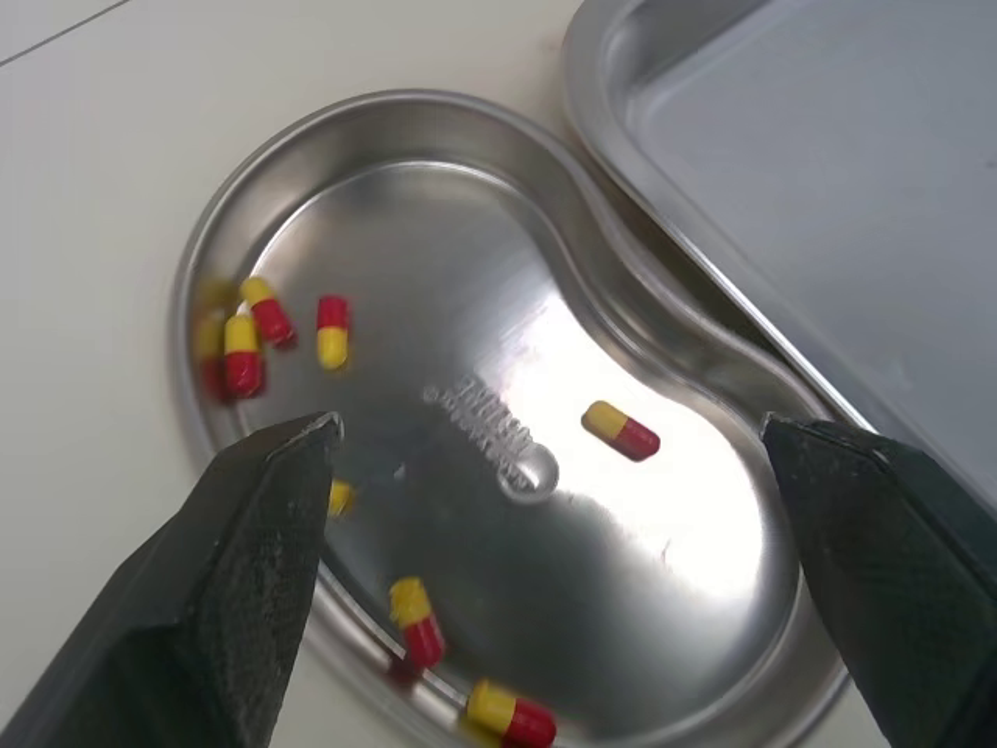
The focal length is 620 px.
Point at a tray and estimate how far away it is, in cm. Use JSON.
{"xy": [628, 592], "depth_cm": 15.0}
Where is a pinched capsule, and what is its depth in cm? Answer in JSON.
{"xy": [413, 616], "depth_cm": 14.1}
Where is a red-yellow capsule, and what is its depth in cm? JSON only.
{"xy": [614, 427], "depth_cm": 15.6}
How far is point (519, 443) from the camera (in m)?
0.160
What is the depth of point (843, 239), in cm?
18.5
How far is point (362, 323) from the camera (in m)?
0.167
